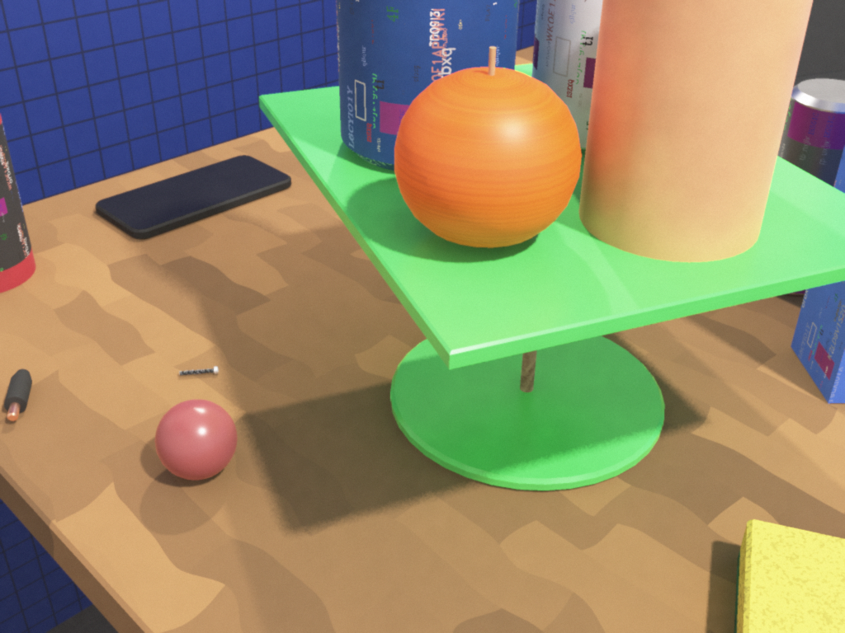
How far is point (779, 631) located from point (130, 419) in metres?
0.338

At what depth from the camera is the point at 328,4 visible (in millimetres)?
1126

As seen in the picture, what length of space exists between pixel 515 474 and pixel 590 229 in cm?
14.1

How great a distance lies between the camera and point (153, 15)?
97.3cm

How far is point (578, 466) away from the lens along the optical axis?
1.569 ft

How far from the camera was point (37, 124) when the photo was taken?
3.055 ft

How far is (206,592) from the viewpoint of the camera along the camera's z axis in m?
0.418

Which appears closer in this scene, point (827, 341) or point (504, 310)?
point (504, 310)

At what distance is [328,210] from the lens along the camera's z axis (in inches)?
28.96

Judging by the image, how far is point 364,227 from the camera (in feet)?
1.296

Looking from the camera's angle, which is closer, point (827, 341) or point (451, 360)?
point (451, 360)

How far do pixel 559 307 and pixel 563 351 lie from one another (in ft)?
0.733

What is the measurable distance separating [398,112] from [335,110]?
0.098m

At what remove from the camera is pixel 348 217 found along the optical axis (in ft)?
1.329

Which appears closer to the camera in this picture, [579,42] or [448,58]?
[448,58]

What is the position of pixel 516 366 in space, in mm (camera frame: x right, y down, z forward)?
(54, 29, 551)

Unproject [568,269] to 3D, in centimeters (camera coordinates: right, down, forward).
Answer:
(5.6, -1.8, 36.8)
